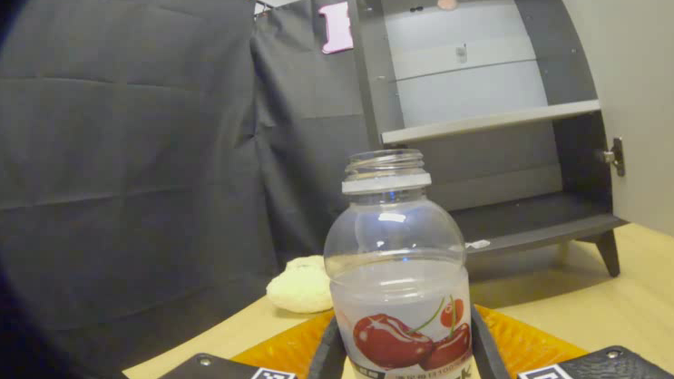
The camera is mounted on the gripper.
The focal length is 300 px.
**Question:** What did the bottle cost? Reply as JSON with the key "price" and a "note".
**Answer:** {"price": null, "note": "The photo can't show what the bottle cost."}

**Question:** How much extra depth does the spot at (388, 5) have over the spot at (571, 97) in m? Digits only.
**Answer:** 0.188

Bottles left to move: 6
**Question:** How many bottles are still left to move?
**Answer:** There are 6 bottles left to move.

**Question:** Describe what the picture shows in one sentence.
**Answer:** A gripper holds an open clear plastic bottle with cherries on its label above a light wooden surface, with a dark open cabinet and a black curtain behind it.

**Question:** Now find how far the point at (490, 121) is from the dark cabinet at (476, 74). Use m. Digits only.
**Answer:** 0.241

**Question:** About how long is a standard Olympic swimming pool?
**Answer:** 50 metres

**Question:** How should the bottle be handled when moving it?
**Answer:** Keep it upright and grip it gently, since it has no cap and could spill or get squashed.

